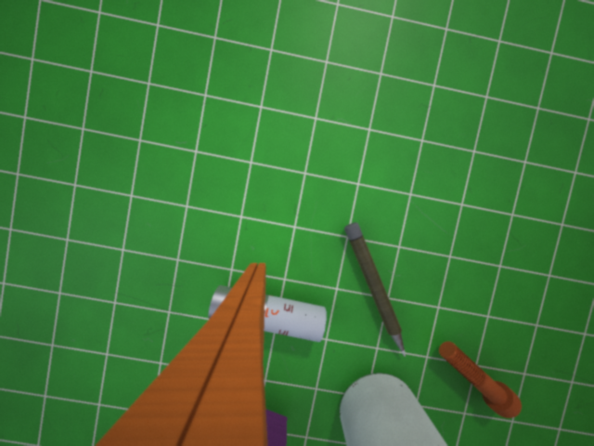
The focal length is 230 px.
In this picture, how far from the camera is the pen seen at x=375, y=283?
=> The distance between the lens and the pen seen at x=375, y=283 is 14.6 centimetres.
I'd like to know the distance between the pen seen at x=375, y=283 and the battery seen at x=284, y=316.
=> The pen seen at x=375, y=283 and the battery seen at x=284, y=316 sit about 6.1 centimetres from each other.
Camera-to-battery seen at x=284, y=316 range?
=> From the viewpoint of this photo, the battery seen at x=284, y=316 is 13.5 centimetres away.
Say the depth of point x=270, y=381.
=> The distance between the camera and point x=270, y=381 comes out to 15.8 centimetres.
Next, the distance between the bolt seen at x=483, y=382 and point x=586, y=394.
=> The bolt seen at x=483, y=382 and point x=586, y=394 are 9.4 centimetres apart.
Guess how far point x=460, y=6 is from the lens.
=> The camera sees point x=460, y=6 at a depth of 14.7 centimetres.
How far is the bolt seen at x=483, y=382 from where the picture was taken?
=> The bolt seen at x=483, y=382 appears at a camera distance of 14.6 centimetres.
From where this photo was taken, how far away is point x=171, y=98?
=> Looking through the camera, point x=171, y=98 is about 14.6 centimetres away.
